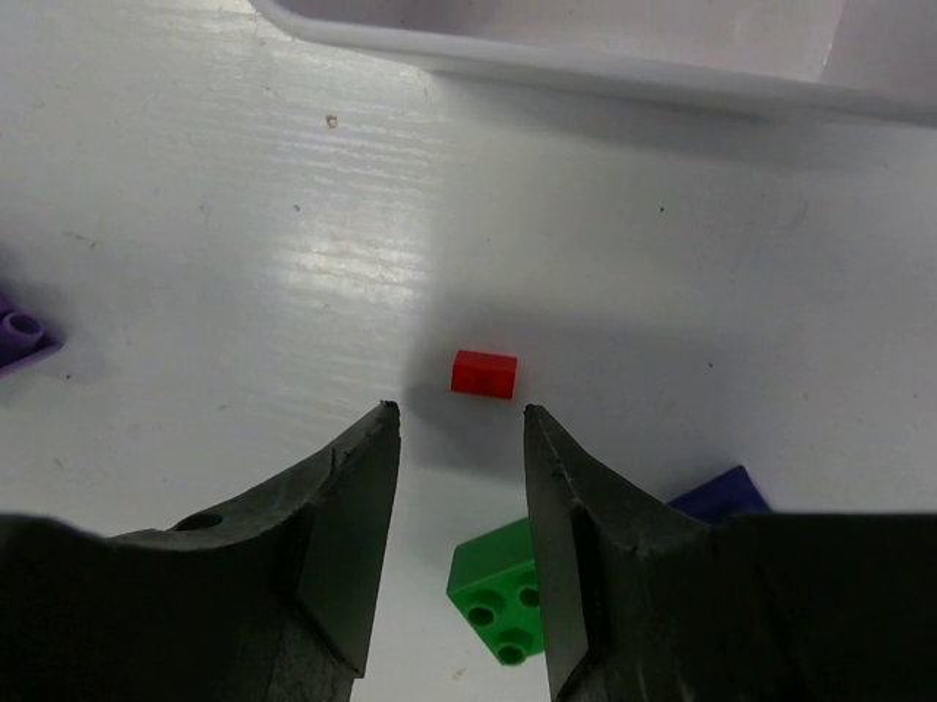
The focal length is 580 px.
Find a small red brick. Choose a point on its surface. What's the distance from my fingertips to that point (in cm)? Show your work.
Where the fingertips would meet: at (459, 419), depth ≈ 14.9 cm
Small red brick: at (483, 373), depth ≈ 14.7 cm
Ahead = object depth − fingertip depth = 14.7 − 14.9 = -0.2 cm
Right of the fingertips ≈ 0.6 cm
Down from the fingertips ≈ -1.2 cm
Distance = √(ahead² + right² + down²) = √((-0.2)² + 0.6² + (-1.2)²) = 1.4 cm
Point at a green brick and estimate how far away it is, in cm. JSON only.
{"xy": [502, 593], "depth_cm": 15.8}
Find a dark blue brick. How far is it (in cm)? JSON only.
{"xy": [721, 492], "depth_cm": 15.5}
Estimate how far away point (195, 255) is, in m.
0.150
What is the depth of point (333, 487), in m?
0.091
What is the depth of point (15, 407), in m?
0.174
